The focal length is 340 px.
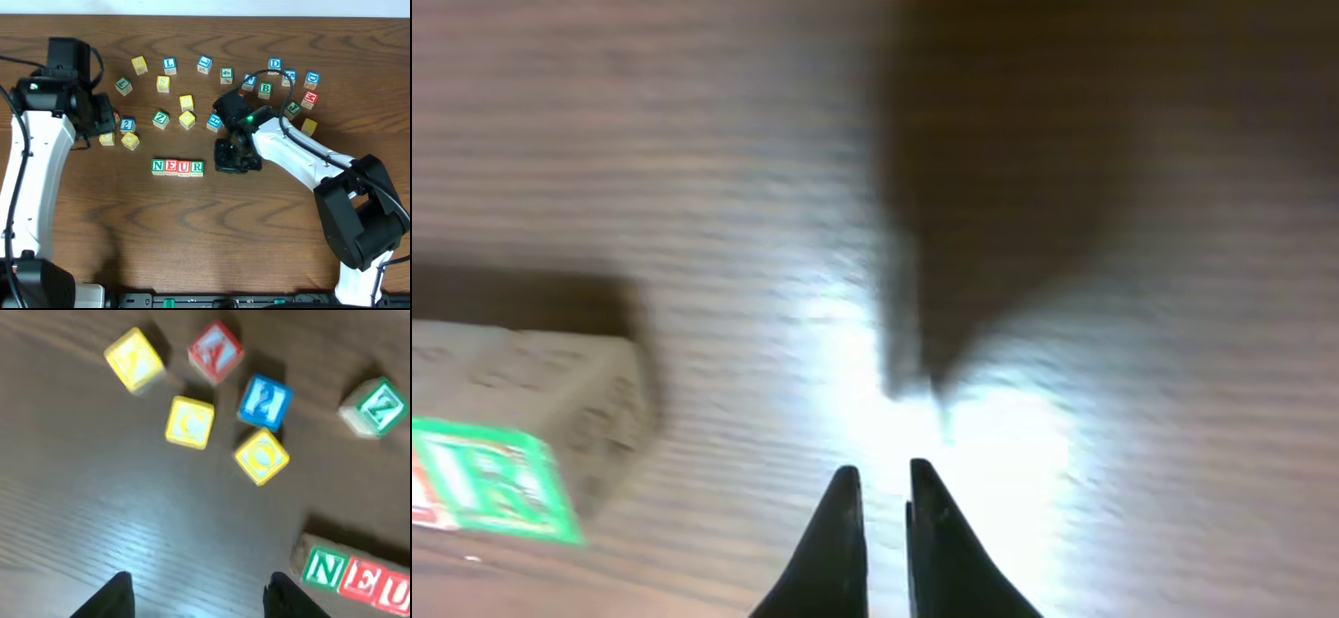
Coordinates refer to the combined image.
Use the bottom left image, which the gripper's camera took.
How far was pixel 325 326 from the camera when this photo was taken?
0.27 meters

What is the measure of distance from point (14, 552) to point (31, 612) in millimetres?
56

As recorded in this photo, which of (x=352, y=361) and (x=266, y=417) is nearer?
(x=266, y=417)

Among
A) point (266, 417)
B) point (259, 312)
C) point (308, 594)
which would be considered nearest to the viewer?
point (266, 417)

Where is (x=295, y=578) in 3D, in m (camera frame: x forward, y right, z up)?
(0.290, 0.076, -0.097)

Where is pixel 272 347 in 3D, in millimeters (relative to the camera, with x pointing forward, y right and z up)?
(268, 52, 90)

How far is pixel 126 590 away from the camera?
0.08 meters

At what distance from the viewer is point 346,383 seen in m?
0.27

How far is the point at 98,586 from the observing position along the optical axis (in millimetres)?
289

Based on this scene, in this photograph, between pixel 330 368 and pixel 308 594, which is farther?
pixel 308 594

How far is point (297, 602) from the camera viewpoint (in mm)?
74

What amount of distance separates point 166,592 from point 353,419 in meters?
0.20

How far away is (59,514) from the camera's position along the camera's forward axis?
0.28m

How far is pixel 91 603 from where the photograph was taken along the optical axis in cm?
7.3

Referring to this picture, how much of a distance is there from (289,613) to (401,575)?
0.778ft

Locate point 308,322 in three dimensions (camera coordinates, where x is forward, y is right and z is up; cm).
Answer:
(26.7, 7.9, 10.9)

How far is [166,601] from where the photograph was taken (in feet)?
0.95

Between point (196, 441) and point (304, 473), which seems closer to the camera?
point (196, 441)

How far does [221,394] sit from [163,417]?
0.05 m

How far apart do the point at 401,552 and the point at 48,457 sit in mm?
302

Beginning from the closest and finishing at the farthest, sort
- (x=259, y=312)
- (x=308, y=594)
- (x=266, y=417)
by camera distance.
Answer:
1. (x=266, y=417)
2. (x=259, y=312)
3. (x=308, y=594)

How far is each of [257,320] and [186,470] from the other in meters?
0.13

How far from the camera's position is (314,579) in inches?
10.21
